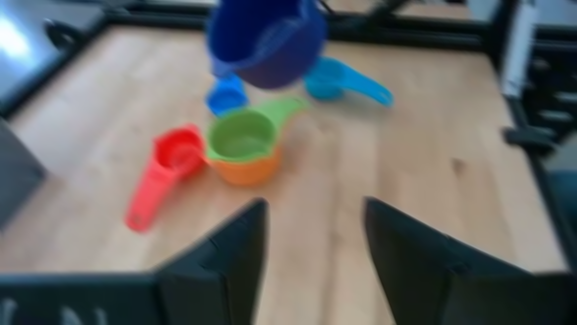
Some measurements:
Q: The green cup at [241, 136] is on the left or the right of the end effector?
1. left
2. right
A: 1
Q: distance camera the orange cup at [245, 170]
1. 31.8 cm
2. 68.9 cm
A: 1
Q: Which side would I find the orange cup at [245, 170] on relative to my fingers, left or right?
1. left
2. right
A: 1
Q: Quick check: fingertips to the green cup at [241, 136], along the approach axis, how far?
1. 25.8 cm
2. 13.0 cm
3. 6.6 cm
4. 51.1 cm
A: 1
